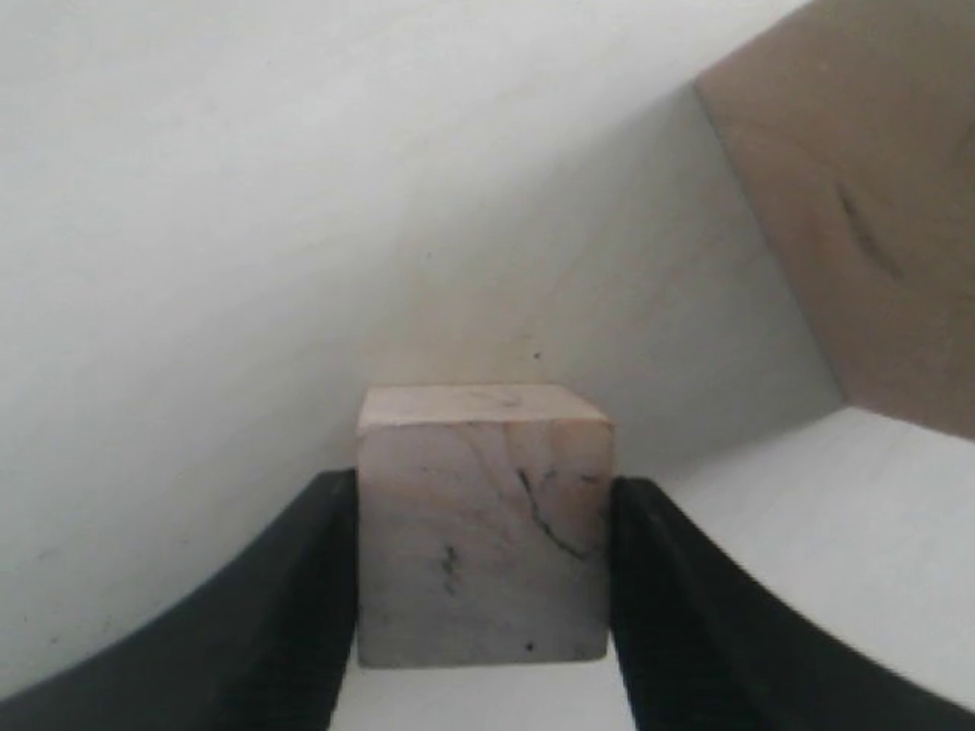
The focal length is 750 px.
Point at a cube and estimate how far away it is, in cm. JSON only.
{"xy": [485, 480], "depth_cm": 11.2}
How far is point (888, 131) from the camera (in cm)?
10.9
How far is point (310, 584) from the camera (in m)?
0.09
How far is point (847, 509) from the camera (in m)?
0.17
